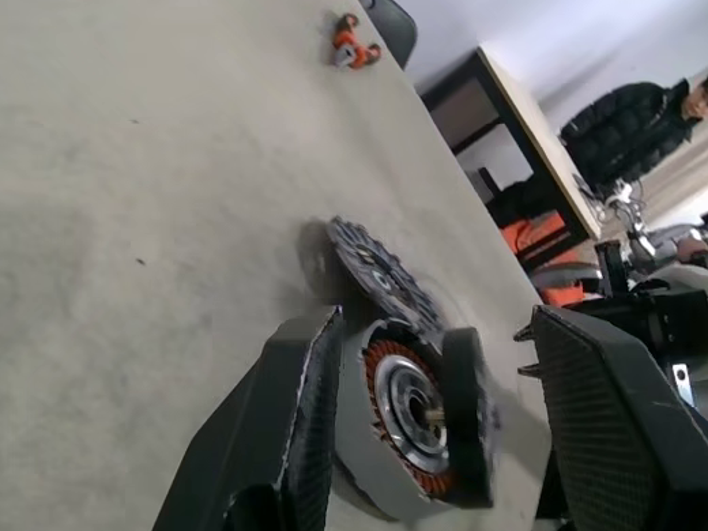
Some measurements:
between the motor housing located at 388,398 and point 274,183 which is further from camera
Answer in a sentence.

Comparing point 274,183 and the motor housing located at 388,398, the more distant object is point 274,183.

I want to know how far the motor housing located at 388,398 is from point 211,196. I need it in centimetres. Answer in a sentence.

Going straight from the motor housing located at 388,398 to point 211,196 covers 11.8 centimetres.

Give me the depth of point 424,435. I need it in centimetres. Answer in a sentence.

Point 424,435 is at a depth of 23.5 centimetres.

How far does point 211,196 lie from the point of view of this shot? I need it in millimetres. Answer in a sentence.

The range from the camera to point 211,196 is 240 millimetres.

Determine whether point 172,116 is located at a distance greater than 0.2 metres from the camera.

yes

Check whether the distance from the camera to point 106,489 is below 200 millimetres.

yes

